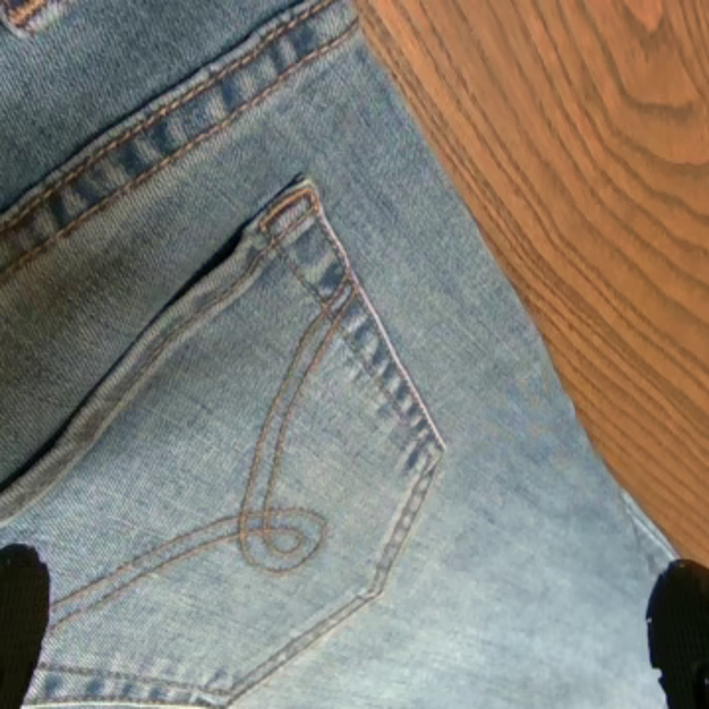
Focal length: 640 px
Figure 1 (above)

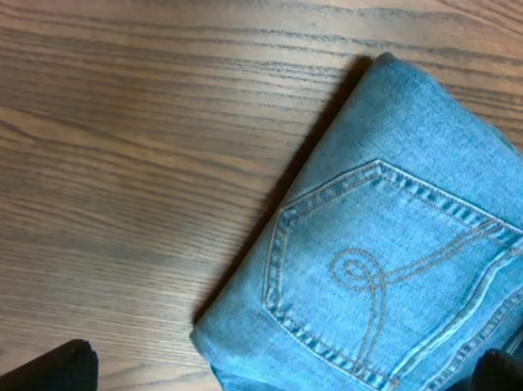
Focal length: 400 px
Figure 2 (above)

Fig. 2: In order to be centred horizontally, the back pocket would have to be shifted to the left.
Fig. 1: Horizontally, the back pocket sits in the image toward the left.
